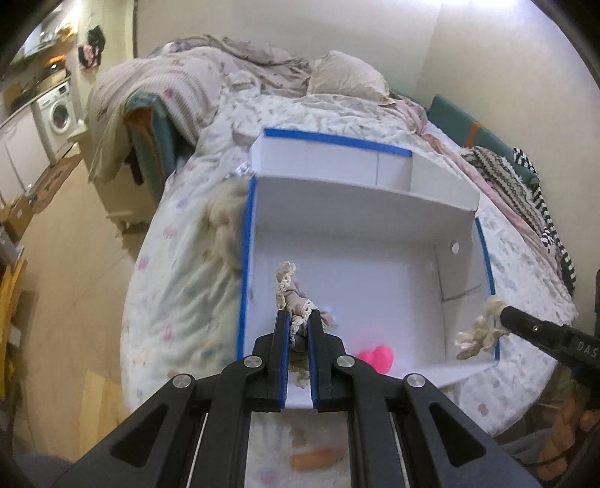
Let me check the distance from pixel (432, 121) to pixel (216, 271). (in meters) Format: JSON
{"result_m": 1.617}
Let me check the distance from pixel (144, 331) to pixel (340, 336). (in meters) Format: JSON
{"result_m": 0.281}
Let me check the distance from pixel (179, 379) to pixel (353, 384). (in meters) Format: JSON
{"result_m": 0.060}
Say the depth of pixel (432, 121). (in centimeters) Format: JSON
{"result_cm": 117.3}
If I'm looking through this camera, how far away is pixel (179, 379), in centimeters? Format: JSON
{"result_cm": 6.5}
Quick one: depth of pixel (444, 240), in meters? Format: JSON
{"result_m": 0.351}
